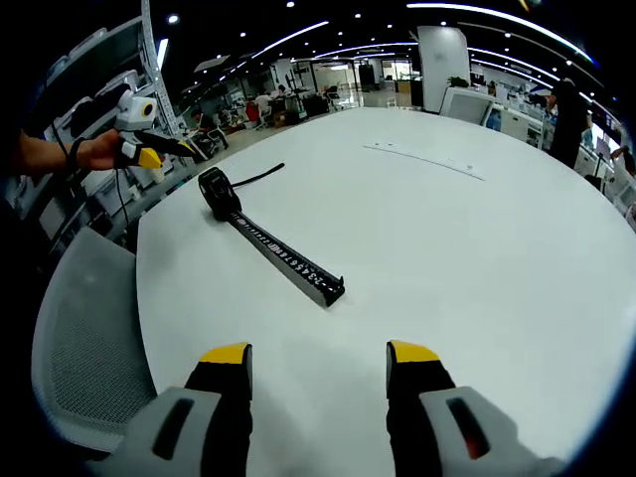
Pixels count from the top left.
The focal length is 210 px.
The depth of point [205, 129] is 344.2 cm.
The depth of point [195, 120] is 377.3 cm.
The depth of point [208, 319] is 20.4 cm.
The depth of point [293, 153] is 52.1 cm.
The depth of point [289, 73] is 420.6 cm.
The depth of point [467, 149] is 41.2 cm.
